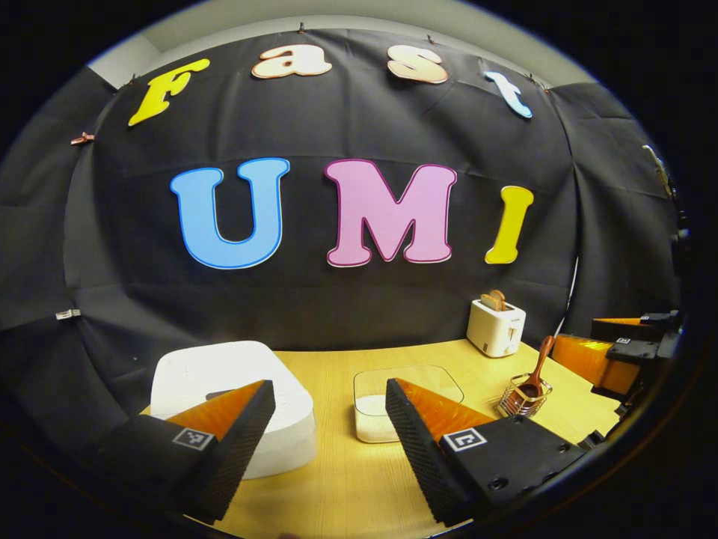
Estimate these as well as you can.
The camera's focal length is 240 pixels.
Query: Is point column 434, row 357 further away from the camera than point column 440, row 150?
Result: Yep
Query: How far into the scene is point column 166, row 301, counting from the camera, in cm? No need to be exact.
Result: 56 cm
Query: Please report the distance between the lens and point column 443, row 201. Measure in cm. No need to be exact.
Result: 60 cm
